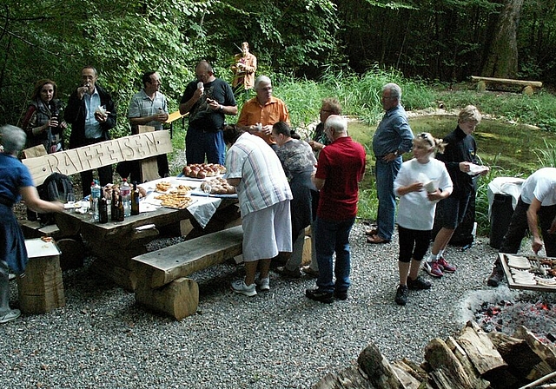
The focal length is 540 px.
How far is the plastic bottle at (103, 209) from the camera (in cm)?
468.4
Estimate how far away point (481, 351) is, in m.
2.943
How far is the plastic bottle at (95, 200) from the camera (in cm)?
481.2
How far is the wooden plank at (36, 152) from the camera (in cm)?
559.6
